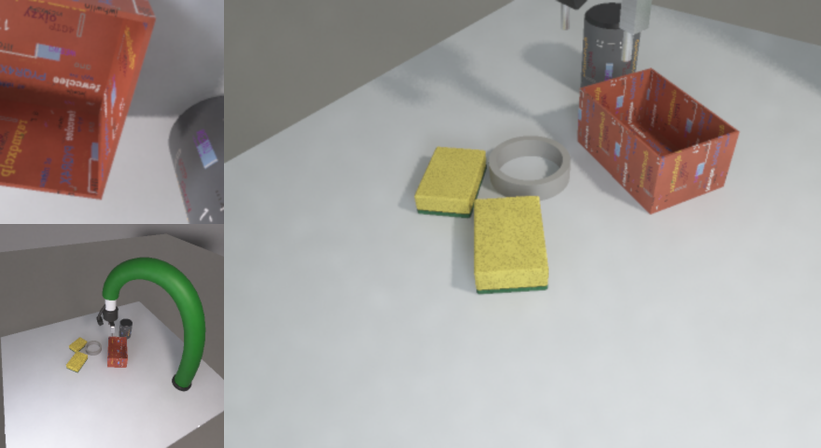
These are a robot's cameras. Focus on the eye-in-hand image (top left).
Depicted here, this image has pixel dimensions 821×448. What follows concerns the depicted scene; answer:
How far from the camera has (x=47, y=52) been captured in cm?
20.9

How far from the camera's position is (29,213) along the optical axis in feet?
0.976

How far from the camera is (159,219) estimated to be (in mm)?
307

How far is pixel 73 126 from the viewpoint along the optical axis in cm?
22.1

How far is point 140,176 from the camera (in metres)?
0.277
